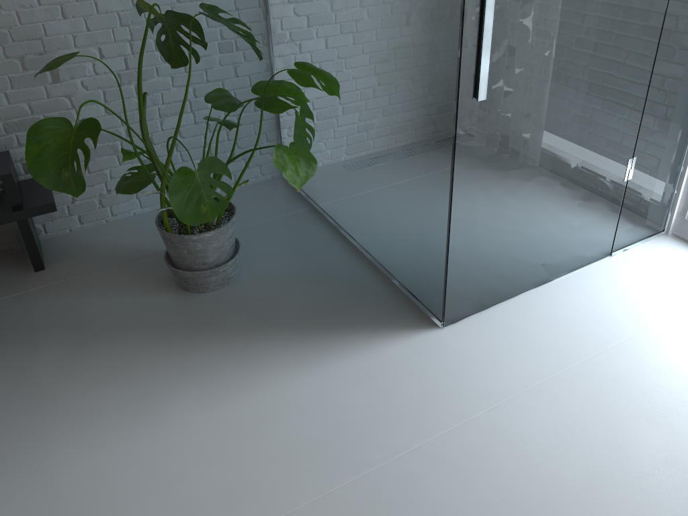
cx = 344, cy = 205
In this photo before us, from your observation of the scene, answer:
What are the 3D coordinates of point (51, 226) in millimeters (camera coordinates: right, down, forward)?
(-1321, 95, 2679)

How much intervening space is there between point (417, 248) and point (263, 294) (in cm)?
63

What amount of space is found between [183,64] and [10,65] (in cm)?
70

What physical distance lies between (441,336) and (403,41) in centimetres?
99

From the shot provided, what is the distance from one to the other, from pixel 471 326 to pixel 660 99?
106 centimetres

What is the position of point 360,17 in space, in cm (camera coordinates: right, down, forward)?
(6, -64, 202)

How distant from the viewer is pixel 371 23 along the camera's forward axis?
1962mm

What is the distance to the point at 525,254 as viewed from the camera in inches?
83.9

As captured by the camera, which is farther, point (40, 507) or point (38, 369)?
point (38, 369)

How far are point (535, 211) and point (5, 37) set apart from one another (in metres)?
2.09

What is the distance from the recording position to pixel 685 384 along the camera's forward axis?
5.98 ft

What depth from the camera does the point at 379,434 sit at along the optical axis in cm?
170

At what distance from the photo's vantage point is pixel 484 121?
1748mm

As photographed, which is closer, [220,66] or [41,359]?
[41,359]

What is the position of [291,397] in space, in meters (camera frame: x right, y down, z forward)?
(-0.16, 0.59, 1.83)

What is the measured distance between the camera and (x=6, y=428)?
1765 mm

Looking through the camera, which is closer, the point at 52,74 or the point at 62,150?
the point at 62,150

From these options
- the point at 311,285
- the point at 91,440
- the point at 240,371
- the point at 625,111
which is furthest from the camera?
the point at 311,285

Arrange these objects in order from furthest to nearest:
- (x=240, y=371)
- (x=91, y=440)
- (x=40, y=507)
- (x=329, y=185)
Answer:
(x=329, y=185) → (x=240, y=371) → (x=91, y=440) → (x=40, y=507)

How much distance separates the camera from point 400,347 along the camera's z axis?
6.58 feet

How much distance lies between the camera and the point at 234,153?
297 centimetres

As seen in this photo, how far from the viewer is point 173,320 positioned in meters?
2.17

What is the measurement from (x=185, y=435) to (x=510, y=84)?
1.39 m
